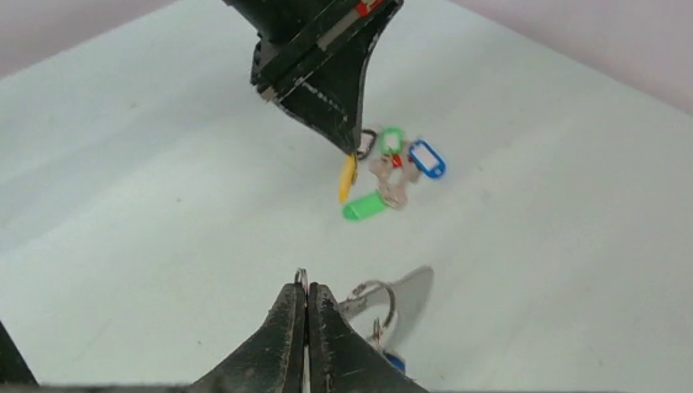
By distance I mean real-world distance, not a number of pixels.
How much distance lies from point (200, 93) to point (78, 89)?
15.6 centimetres

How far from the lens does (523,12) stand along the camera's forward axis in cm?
73.8

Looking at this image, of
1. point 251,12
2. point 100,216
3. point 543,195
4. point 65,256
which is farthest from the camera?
point 543,195

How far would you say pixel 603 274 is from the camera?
1.608 ft

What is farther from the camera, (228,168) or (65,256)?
(228,168)

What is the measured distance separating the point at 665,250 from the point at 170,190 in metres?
0.49

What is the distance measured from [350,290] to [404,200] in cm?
11.9

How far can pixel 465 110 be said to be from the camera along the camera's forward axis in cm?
63.9

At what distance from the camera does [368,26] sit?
1.058 feet

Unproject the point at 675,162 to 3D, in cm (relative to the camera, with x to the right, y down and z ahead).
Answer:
(34.9, -3.5, 59.0)

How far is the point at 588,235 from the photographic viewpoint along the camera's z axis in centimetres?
51.9

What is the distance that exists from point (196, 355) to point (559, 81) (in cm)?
53.4

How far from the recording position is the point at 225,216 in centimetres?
52.2

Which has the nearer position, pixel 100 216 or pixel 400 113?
pixel 100 216

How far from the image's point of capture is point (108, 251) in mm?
489

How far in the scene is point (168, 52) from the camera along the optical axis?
0.71m

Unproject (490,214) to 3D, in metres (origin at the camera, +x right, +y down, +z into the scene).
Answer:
(0.141, 0.019, 0.534)

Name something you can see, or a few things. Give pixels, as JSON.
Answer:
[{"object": "orange tag", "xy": [348, 176]}, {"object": "blue tag", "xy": [398, 365]}]
